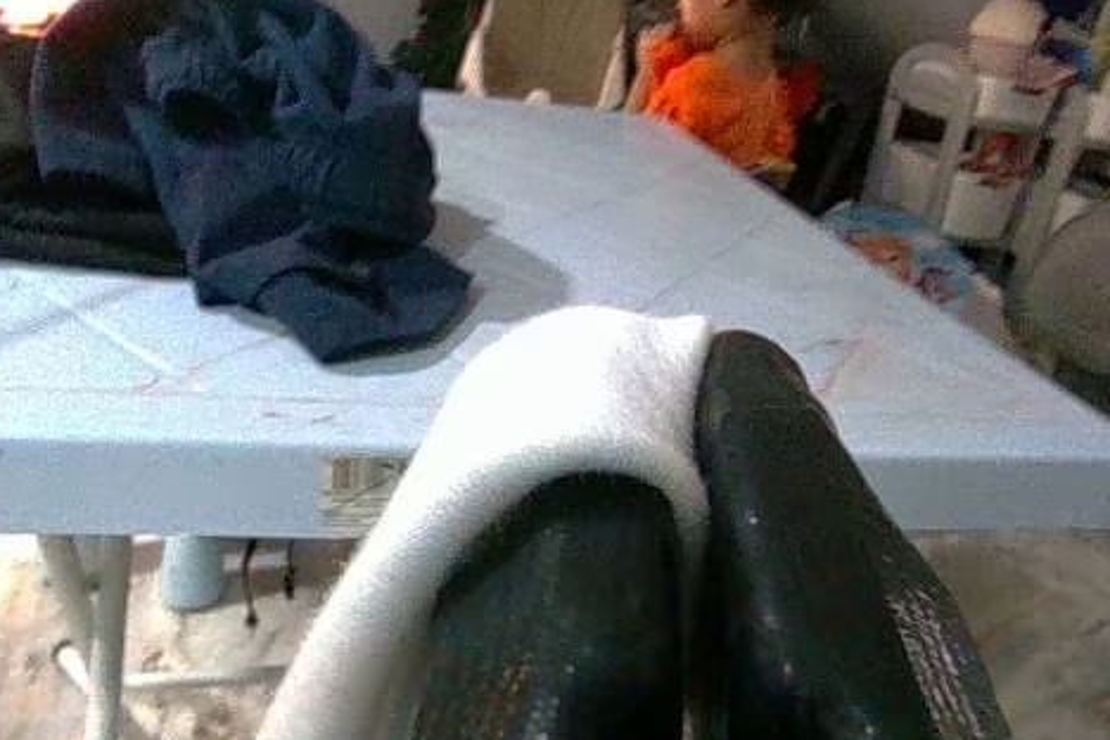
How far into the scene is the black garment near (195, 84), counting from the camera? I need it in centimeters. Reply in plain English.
Relative to the camera, the black garment near (195, 84) sits at a depth of 47.2 centimeters.
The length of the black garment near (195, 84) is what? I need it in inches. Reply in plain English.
From one end to the other, the black garment near (195, 84) is roughly 9.9 inches.
